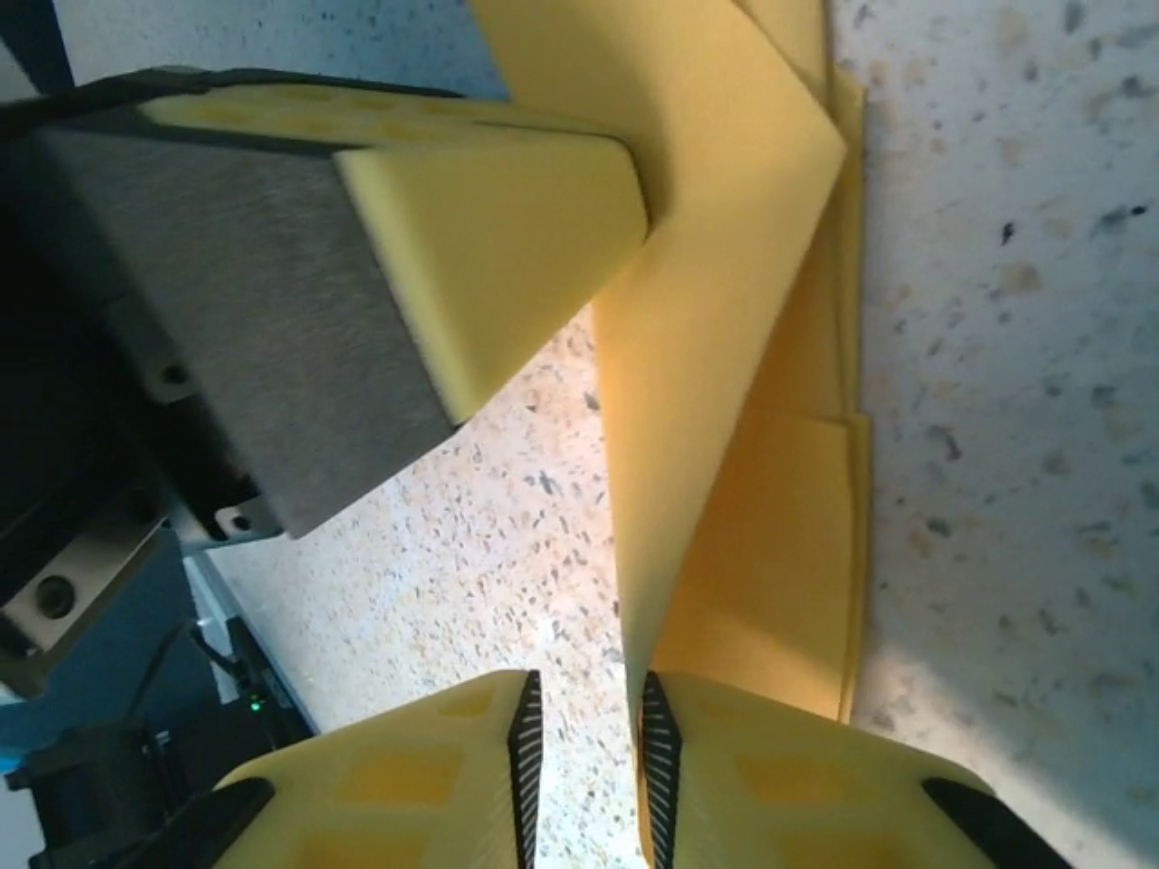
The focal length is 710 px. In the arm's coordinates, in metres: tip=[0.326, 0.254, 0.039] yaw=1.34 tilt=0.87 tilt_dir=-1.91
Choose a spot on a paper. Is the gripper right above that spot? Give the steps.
Paper: pixel (725, 326)
Where the gripper would land: (736, 616)
Error right in the picture ≈ -0.004 m
Error up in the picture ≈ 0.045 m
Picture right, in the arm's axes = (cos(yaw), sin(yaw)) = (cos(1.34), sin(1.34)) = (0.229, 0.973)
Picture up, in the arm's axes = (-sin(yaw), cos(yaw)) = (-0.973, 0.229)
Move = error right × picture right + error up × picture up = -0.004 × (0.229, 0.973) + 0.045 × (-0.973, 0.229) = (-0.045, 0.006) m
Goal = tip + move = (0.326, 0.254) + (-0.045, 0.006) = (0.281, 0.260) m
Length of the move = √((-0.045)² + 0.006²) = 0.045 m
Lined up (within 0.02 m)? 0.045 ≥ 0.02, so no
